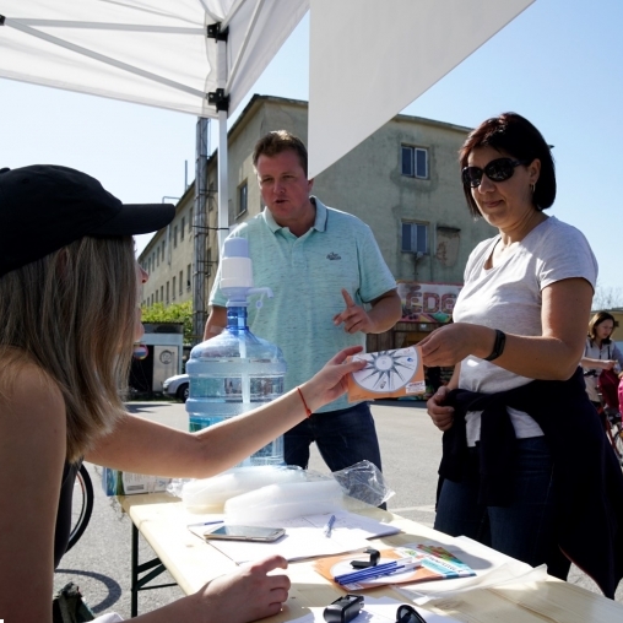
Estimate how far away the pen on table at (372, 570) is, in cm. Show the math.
Edge pixels: (334, 581), (419, 562)
True size ≈ 17.4 cm
Size in pixels = √((419 - 334)² + (581 - 562)²) = 87 px
Focal length ≈ 650 px
Distance from the camera = focal length × true size / size in pixels = 650 × 17.4 / 87 = 130.0 cm
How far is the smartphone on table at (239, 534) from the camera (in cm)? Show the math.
Edge pixels: (206, 531), (284, 535)
True size ≈ 18.5 cm
Size in pixels = √((284 - 206)² + (535 - 531)²) = 78 px
Distance from the camera = focal length × true size / size in pixels = 650 × 18.5 / 78 = 154.2 cm
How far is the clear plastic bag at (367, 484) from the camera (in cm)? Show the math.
Edge pixels: (354, 464), (384, 509)
True size ≈ 17.7 cm
Size in pixels = √((384 - 354)² + (509 - 464)²) = 54 px
Distance from the camera = focal length × true size / size in pixels = 650 × 17.7 / 54 = 213.1 cm
